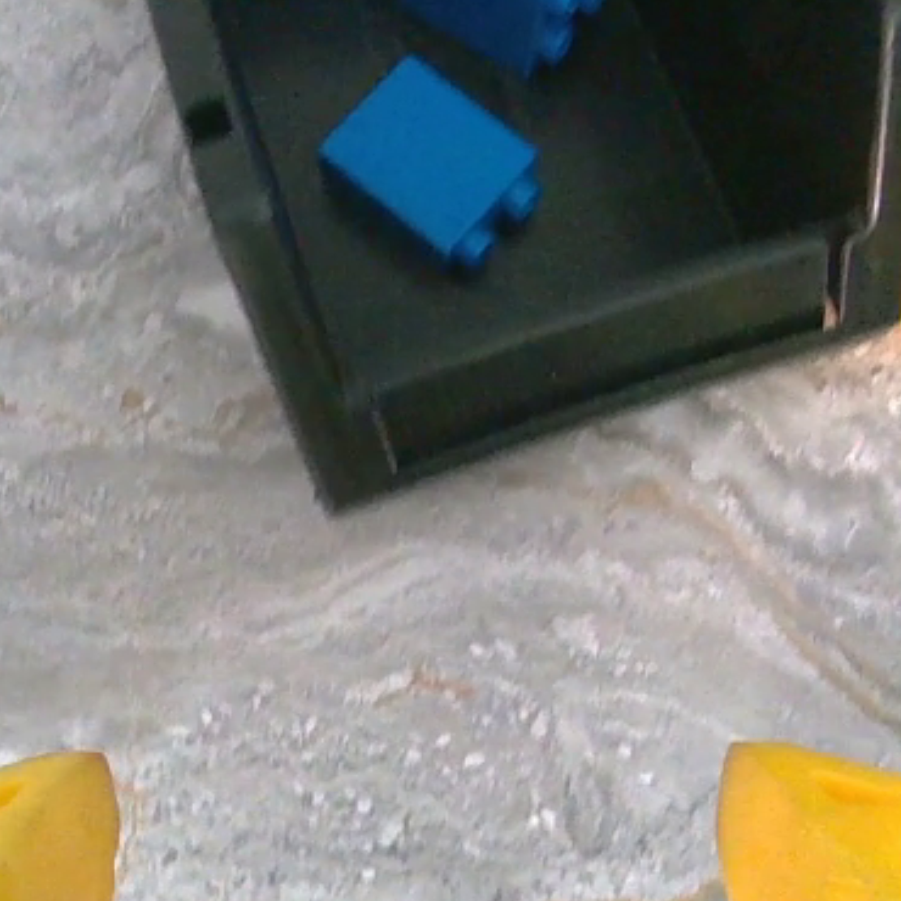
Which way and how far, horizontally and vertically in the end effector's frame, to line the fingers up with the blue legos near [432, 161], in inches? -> right by 0.2 inches, up by 1.4 inches
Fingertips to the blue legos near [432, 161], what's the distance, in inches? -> around 6.0 inches
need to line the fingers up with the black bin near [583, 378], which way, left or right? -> right
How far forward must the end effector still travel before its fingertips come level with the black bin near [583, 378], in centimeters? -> around 9.9 centimeters
